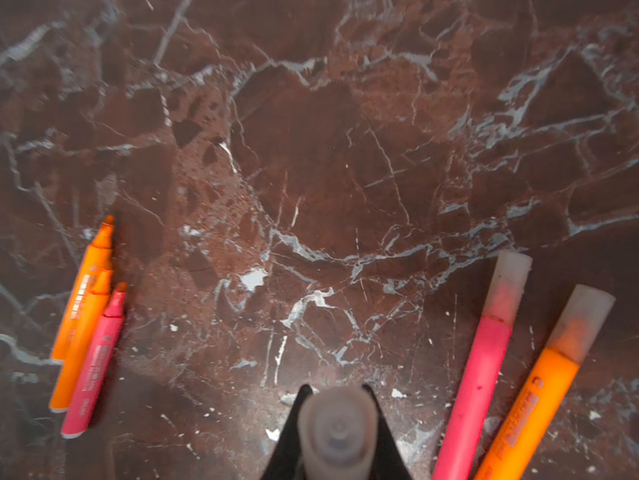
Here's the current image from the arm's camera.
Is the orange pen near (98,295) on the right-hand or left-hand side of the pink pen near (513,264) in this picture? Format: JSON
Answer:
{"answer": "left"}
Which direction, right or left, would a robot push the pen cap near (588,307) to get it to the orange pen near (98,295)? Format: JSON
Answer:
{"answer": "left"}
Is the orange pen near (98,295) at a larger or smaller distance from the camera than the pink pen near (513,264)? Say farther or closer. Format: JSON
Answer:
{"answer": "farther"}
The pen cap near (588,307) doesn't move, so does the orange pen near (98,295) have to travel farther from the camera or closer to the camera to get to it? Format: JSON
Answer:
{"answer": "closer"}
